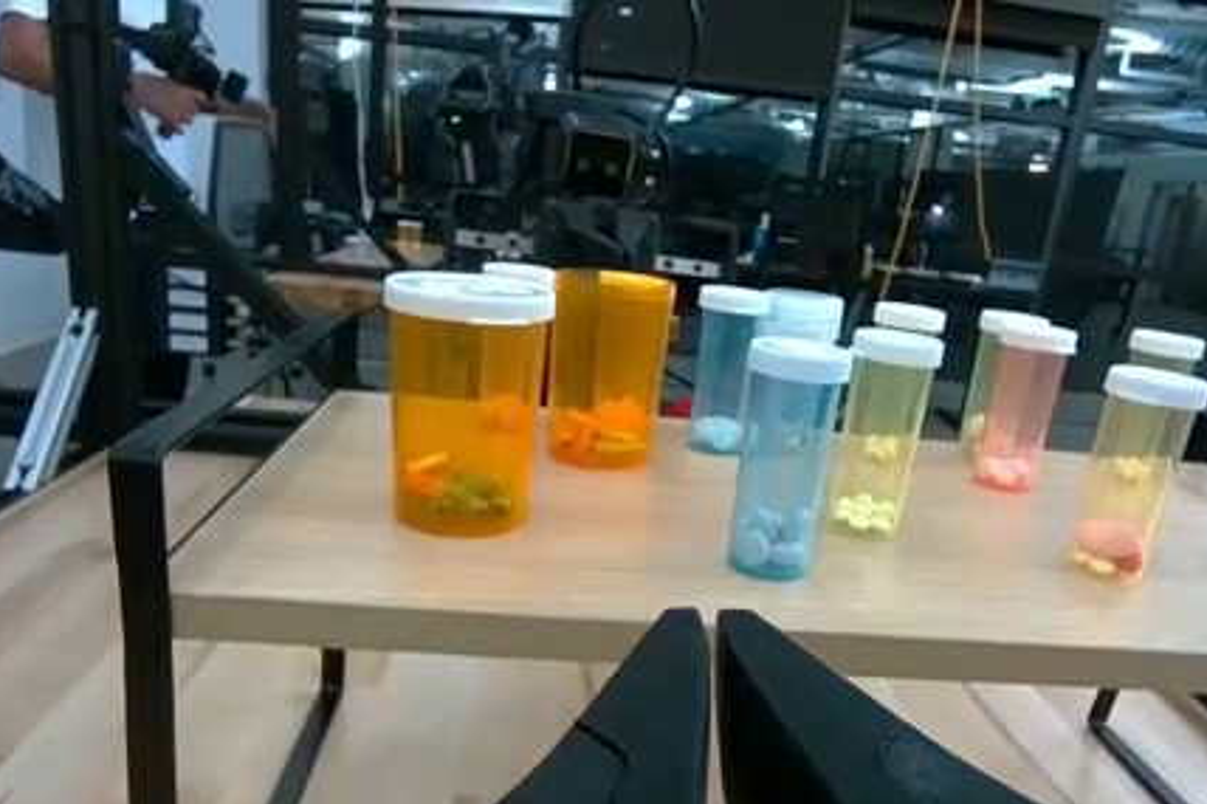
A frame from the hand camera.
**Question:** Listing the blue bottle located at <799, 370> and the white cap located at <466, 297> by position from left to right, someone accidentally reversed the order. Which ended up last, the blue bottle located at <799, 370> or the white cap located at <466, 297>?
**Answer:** The white cap

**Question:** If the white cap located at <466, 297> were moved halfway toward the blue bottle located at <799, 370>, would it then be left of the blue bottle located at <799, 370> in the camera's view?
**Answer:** Yes

